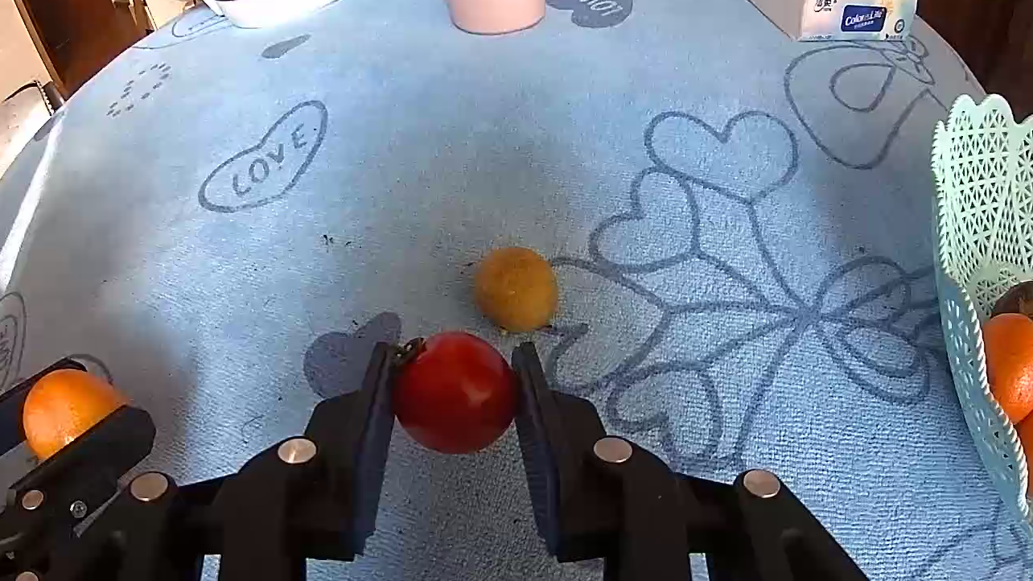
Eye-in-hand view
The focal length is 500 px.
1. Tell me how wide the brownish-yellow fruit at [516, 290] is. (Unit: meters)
0.025 meters
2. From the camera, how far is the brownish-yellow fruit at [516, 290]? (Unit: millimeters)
146 millimeters
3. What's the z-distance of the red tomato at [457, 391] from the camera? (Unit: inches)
4.1 inches
